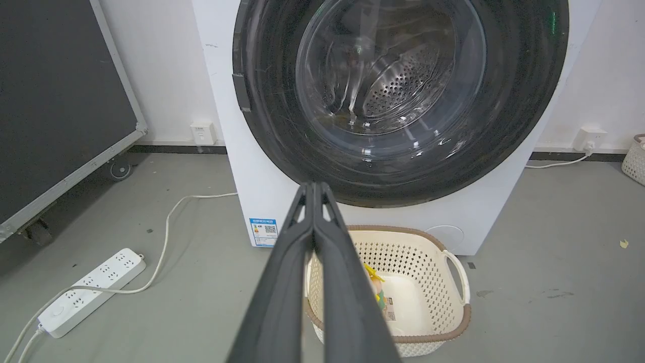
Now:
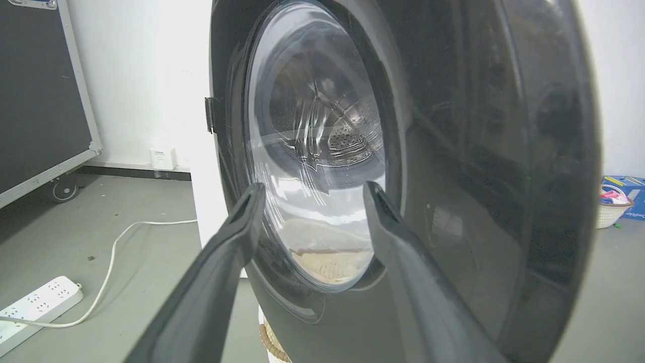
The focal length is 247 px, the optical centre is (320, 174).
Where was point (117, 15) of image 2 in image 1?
out of view
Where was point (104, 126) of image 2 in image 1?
[146, 107]
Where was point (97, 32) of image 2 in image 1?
[125, 12]
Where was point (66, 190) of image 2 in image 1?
[122, 169]
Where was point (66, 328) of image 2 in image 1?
[134, 294]
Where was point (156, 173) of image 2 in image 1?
[199, 149]
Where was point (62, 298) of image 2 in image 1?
[128, 268]
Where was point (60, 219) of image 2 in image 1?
[120, 196]
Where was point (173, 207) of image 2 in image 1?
[216, 180]
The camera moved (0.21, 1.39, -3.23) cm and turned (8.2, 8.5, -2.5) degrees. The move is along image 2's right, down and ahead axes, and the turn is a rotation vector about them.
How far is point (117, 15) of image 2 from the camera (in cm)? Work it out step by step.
Same point in image 1: out of view, so can't triangulate
Depth ≈ 83.2 cm
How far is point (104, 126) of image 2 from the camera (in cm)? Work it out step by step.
Same point in image 1: (146, 107)
Lens distortion: too large to triangulate
Depth ≈ 102.2 cm
